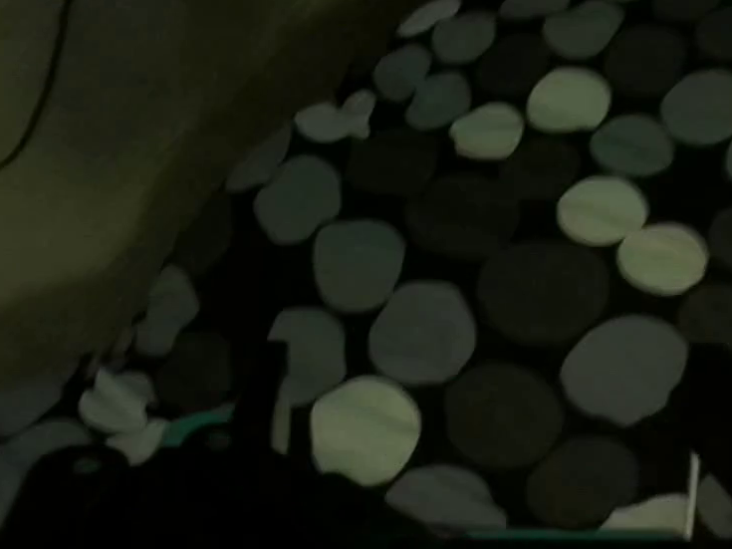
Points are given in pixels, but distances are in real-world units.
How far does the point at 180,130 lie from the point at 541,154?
2.974 feet

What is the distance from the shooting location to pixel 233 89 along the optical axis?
127.9 centimetres

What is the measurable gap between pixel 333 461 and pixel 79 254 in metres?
0.986

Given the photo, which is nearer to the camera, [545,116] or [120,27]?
[545,116]

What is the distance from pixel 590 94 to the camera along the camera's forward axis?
519 mm

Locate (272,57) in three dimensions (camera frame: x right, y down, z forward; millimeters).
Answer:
(-163, -376, 1270)

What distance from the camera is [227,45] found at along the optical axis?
4.118 ft

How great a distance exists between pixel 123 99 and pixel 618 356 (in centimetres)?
103.9

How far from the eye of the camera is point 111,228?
4.343ft

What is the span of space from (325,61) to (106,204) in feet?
1.539

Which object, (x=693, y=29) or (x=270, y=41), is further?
(x=270, y=41)

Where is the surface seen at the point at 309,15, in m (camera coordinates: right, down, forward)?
(-0.098, -0.442, 1.255)

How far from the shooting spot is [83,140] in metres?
1.274

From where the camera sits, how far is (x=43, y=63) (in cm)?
122.8

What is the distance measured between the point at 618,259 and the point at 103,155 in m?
1.041

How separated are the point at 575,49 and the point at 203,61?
863 millimetres

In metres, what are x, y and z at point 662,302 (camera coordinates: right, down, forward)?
(0.193, 0.018, 0.482)

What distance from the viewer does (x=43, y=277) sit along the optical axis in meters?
1.333

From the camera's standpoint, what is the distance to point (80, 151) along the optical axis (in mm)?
1279

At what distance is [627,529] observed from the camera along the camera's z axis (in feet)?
1.595

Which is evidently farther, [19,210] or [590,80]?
[19,210]
